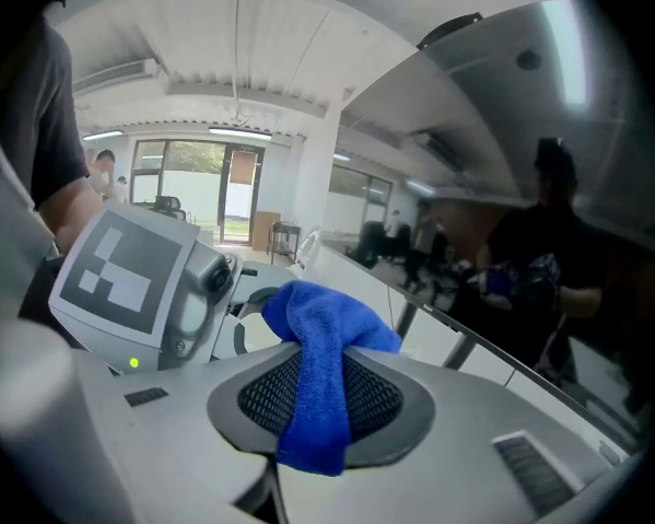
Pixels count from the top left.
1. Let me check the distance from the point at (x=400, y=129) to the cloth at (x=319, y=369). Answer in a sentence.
They're about 0.502 m apart.
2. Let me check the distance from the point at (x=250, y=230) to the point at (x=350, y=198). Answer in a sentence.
They're about 3.540 m apart.
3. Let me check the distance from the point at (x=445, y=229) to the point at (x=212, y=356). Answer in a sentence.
They're about 0.358 m apart.
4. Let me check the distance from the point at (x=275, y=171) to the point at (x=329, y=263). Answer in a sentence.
They're about 2.684 m apart.
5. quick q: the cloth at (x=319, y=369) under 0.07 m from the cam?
No
